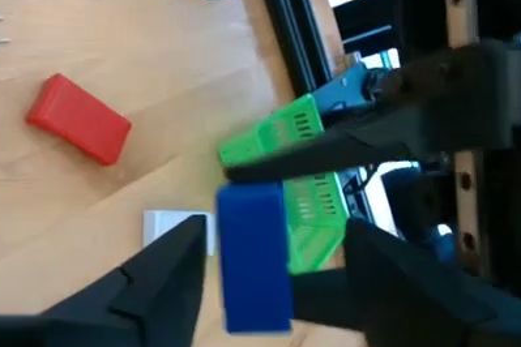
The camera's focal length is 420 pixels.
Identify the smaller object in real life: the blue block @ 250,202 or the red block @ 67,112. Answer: blue block
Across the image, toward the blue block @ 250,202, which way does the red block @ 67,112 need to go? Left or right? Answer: right
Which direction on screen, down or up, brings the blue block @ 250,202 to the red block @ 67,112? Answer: up
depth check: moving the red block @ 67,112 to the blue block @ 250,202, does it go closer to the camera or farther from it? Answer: closer
